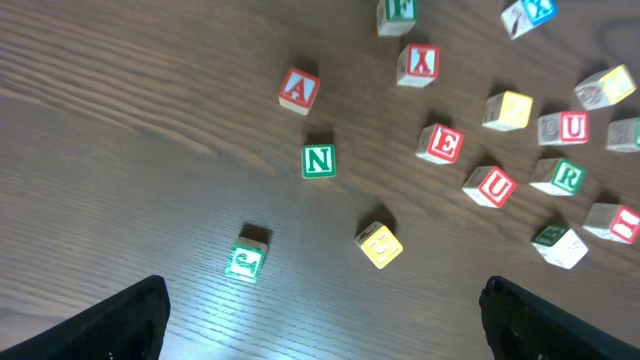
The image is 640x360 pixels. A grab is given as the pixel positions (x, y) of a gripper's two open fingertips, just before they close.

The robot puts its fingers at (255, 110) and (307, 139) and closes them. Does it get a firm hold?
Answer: No

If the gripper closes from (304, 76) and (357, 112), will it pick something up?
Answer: No

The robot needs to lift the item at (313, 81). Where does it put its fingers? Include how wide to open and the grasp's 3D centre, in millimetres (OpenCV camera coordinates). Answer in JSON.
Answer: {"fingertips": [[274, 84], [323, 106]], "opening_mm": 52, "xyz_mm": [-23, -82, 314]}

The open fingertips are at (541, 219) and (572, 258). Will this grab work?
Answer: Yes

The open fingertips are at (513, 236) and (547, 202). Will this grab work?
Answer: No

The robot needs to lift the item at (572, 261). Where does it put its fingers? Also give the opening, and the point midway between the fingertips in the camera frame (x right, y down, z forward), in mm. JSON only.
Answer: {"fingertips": [[527, 222], [574, 267]], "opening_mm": 74, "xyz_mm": [242, 69, 340]}

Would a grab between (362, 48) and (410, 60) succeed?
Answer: No

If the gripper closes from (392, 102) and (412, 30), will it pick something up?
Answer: No

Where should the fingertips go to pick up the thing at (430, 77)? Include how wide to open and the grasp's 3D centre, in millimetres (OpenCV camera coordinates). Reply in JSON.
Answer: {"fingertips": [[415, 100], [418, 39]], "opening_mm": 62, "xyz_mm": [95, -111, 324]}

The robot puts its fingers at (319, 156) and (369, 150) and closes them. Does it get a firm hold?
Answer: No

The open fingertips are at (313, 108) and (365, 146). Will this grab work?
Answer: No

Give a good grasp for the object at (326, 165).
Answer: [[291, 162], [343, 161]]

